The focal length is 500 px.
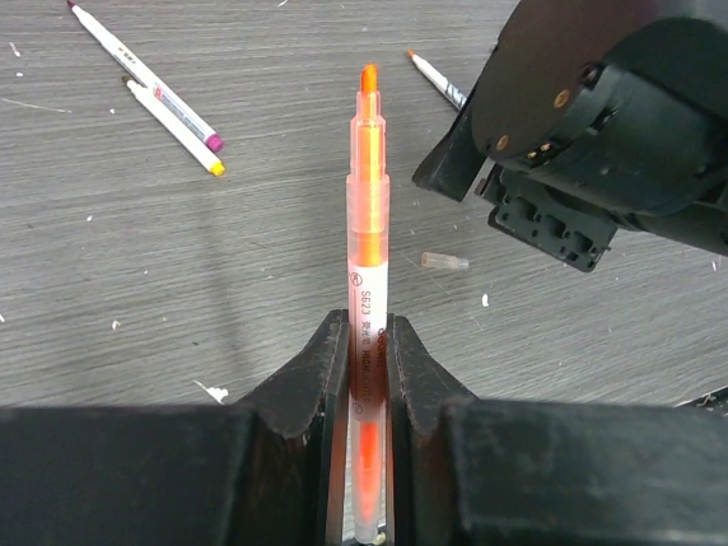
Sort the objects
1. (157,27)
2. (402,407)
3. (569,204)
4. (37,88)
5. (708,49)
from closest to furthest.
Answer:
(402,407), (708,49), (569,204), (37,88), (157,27)

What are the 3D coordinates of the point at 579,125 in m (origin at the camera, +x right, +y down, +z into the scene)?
(0.052, -0.036, 0.118)

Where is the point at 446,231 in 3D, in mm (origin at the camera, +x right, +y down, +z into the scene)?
(59, -30, 360)

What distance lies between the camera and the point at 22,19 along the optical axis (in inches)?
12.22

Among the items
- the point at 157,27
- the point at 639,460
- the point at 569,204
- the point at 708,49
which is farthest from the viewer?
the point at 157,27

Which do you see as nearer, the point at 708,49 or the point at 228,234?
the point at 708,49

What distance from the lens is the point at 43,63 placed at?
30.8 cm

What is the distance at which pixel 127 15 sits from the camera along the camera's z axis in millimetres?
332

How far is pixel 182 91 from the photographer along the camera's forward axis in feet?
1.080

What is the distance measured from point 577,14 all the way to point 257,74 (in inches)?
10.68

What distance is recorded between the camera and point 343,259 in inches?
13.04

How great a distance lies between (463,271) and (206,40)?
242mm

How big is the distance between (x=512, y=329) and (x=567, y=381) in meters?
0.056

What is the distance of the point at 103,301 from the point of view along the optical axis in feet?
0.930

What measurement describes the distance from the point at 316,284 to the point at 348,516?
0.461 feet

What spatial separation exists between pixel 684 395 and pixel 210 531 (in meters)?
0.444

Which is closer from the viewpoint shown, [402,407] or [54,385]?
[402,407]

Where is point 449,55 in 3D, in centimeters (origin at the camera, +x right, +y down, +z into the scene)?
(7.0, -17.8, 40.4)

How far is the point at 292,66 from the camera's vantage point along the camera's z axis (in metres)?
0.358

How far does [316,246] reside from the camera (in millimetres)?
328

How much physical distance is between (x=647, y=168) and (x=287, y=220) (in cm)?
23.5

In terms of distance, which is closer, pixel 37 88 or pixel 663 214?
pixel 663 214

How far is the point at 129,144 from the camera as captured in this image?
31.0 cm
